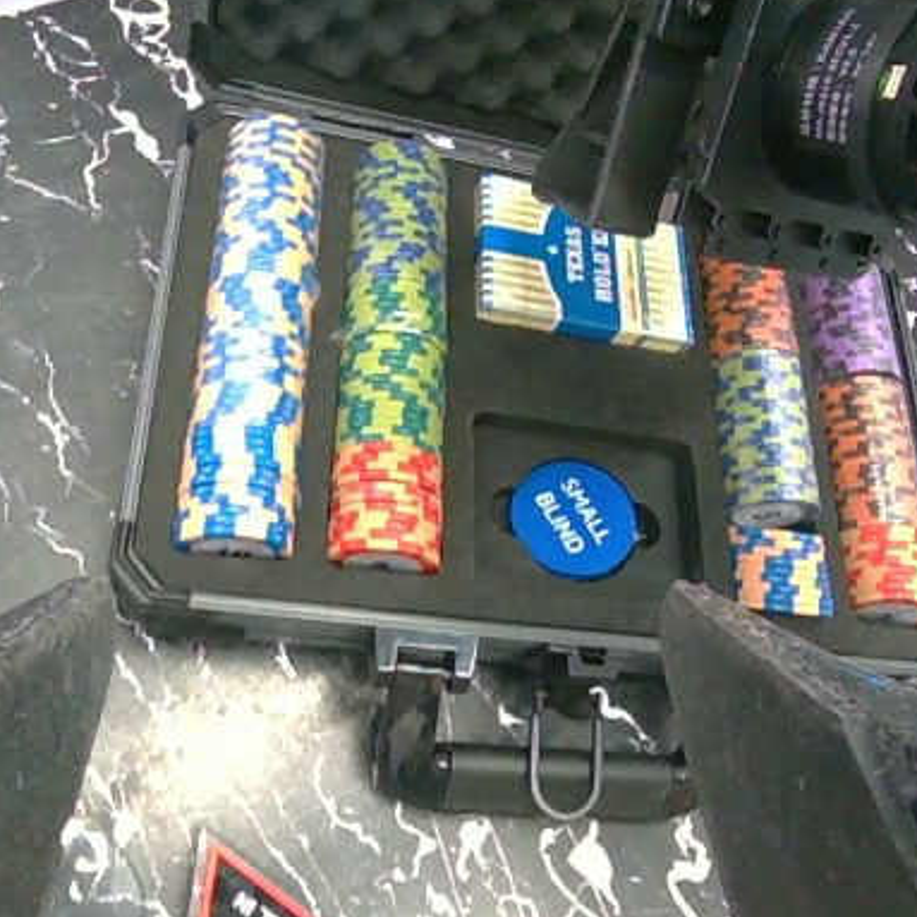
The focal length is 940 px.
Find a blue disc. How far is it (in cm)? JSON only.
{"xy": [573, 513], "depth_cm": 36.2}
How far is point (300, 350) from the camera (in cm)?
33.3
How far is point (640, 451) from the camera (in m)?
0.38
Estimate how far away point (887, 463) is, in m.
0.37
